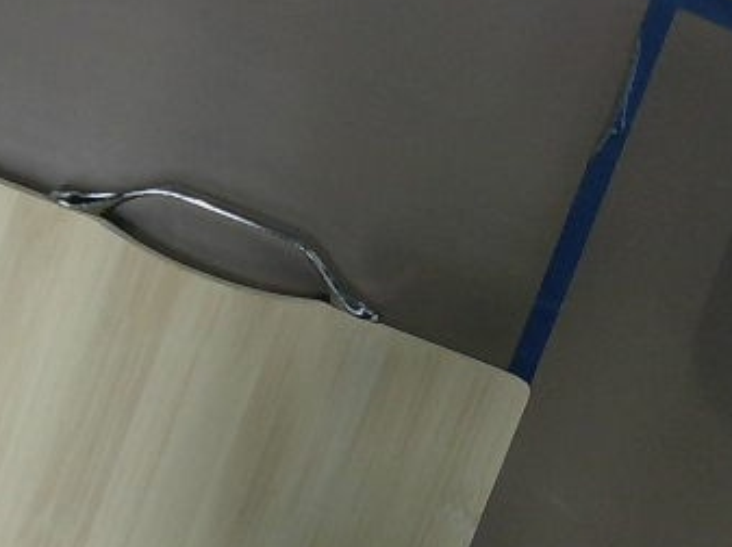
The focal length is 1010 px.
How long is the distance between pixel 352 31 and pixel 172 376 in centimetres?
13.5

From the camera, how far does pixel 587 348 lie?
1.206ft

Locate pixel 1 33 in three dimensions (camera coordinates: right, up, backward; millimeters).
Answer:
(-123, 81, -341)

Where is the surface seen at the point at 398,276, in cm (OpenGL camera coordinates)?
(1.2, -0.1, -36.0)

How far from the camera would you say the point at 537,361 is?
14.42 inches

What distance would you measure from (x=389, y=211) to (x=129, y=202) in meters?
0.091

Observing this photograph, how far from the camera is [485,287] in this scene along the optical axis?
14.27 inches

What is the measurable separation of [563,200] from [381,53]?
83 millimetres

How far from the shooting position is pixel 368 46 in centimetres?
35.3

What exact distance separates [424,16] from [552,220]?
0.085 meters

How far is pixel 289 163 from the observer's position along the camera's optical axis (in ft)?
1.158

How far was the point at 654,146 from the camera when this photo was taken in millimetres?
364

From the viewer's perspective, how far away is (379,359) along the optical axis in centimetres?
35.1

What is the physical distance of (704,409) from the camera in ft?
1.224

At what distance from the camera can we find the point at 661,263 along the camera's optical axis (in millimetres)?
368

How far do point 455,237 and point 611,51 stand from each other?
8.5 centimetres

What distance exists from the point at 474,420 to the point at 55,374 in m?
0.147

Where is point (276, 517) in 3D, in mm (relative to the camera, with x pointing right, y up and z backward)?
(-31, -86, -351)
